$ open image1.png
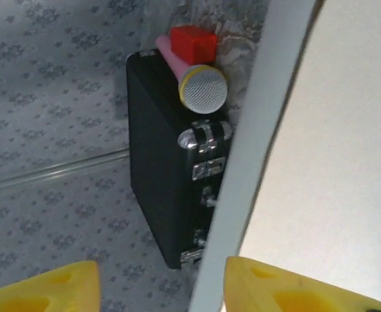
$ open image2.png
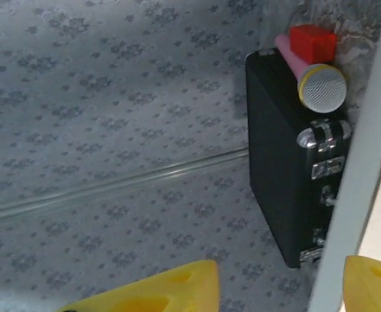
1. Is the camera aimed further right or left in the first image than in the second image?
right
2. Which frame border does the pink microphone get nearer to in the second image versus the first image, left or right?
right
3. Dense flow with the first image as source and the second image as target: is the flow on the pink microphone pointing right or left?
right
